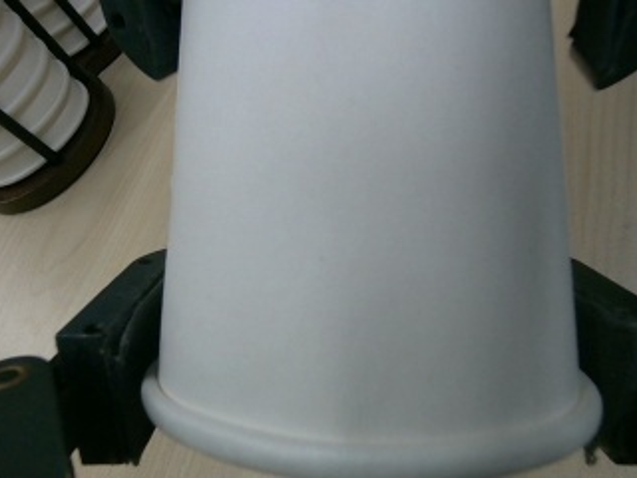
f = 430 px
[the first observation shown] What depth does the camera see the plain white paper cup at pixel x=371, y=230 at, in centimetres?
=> 5.0 cm or so.
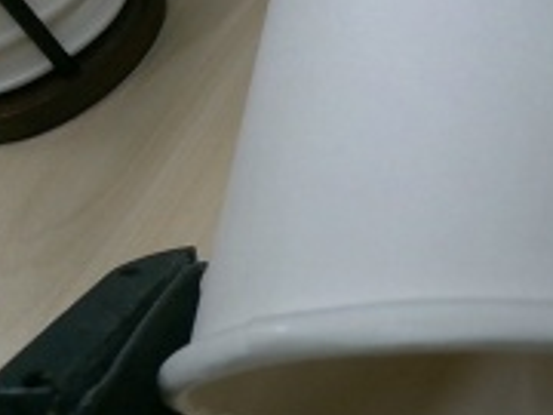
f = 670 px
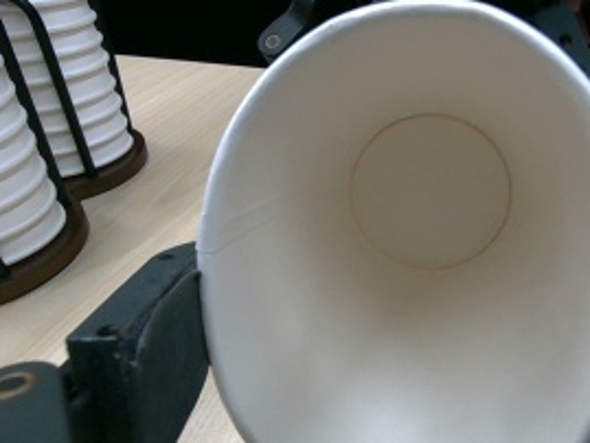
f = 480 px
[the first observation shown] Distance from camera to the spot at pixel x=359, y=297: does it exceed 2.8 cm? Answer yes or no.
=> Yes.
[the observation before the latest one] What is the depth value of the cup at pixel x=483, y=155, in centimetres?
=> Depth: 5.7 cm.
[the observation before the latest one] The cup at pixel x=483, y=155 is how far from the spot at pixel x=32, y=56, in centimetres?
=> 22.6 cm or so.
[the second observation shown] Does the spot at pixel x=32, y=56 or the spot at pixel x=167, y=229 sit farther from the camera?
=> The spot at pixel x=32, y=56.
